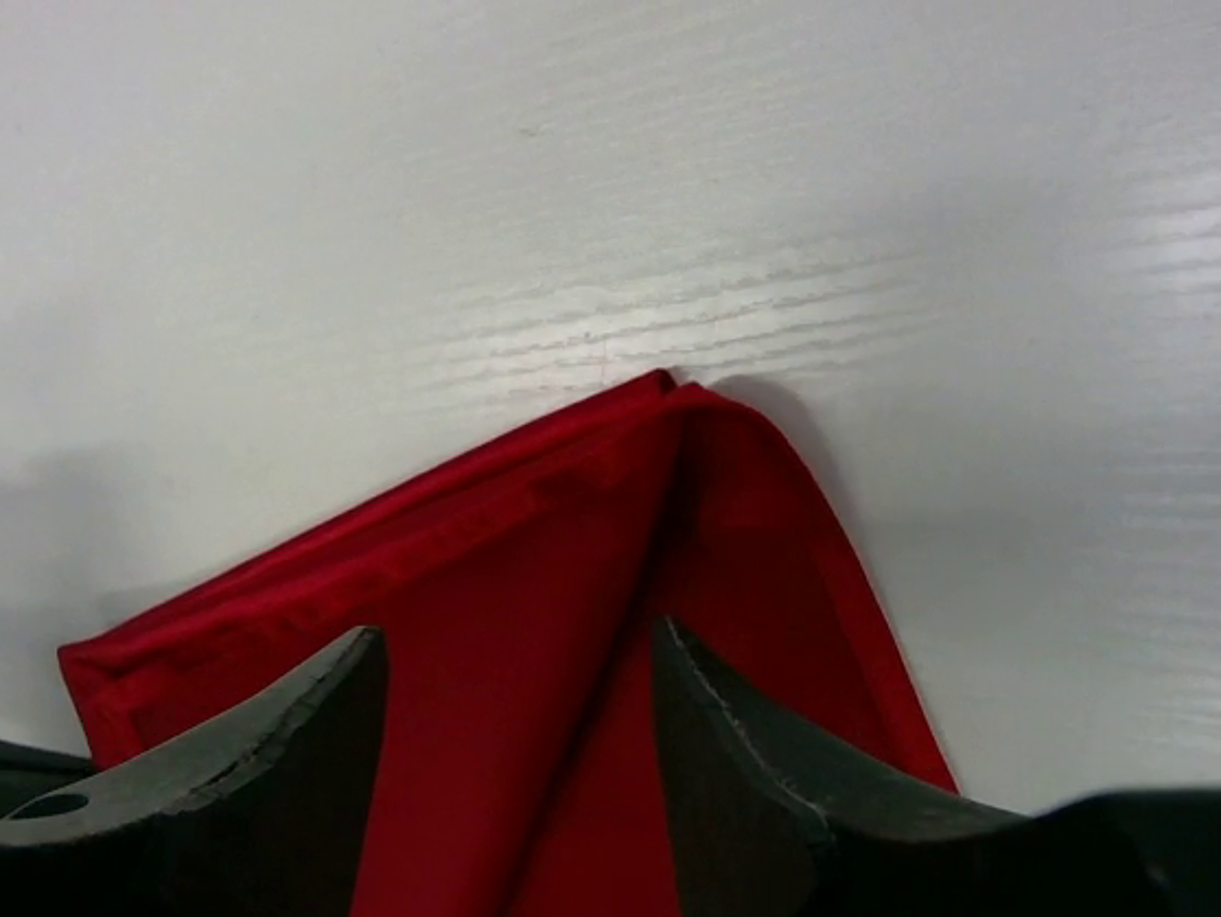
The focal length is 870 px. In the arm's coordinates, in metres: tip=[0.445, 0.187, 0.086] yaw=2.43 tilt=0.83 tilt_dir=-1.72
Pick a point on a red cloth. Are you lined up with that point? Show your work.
Red cloth: pixel (515, 907)
Spot straight below the gripper: (637, 579)
Error right in the image ≈ -0.040 m
Error up in the image ≈ -0.101 m
Image right, in the arm's axes = (cos(yaw), sin(yaw)) = (cos(2.43), sin(2.43)) = (-0.757, 0.653)
Image up, in the arm's axes = (-sin(yaw), cos(yaw)) = (-0.653, -0.757)
Move = error right × image right + error up × image up = -0.040 × (-0.757, 0.653) + (-0.101) × (-0.653, -0.757) = (0.096, 0.050) m
Target = tip + move = (0.445, 0.187) + (0.096, 0.050) = (0.541, 0.237) m
Distance to move = √(0.096² + 0.050²) = 0.108 m
Lined up (within 0.02 m)? 0.108 ≥ 0.02, so no
